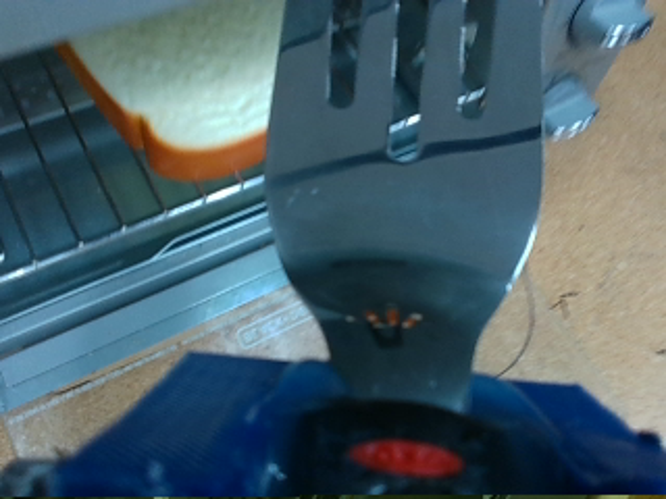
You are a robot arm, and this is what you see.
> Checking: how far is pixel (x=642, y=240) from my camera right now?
0.477 metres.
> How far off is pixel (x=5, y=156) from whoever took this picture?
0.284 metres.
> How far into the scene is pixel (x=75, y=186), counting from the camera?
0.278 metres.
